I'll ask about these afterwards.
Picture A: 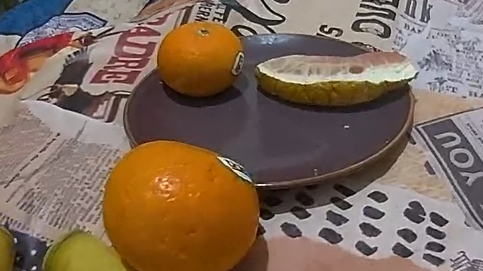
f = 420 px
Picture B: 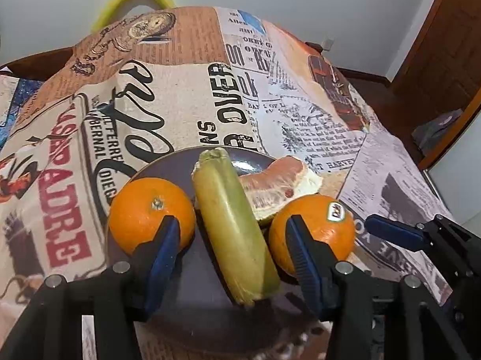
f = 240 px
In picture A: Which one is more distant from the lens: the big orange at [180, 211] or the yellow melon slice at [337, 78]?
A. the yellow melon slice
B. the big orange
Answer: A. the yellow melon slice
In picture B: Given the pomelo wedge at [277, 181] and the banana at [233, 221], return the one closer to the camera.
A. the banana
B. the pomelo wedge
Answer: A. the banana
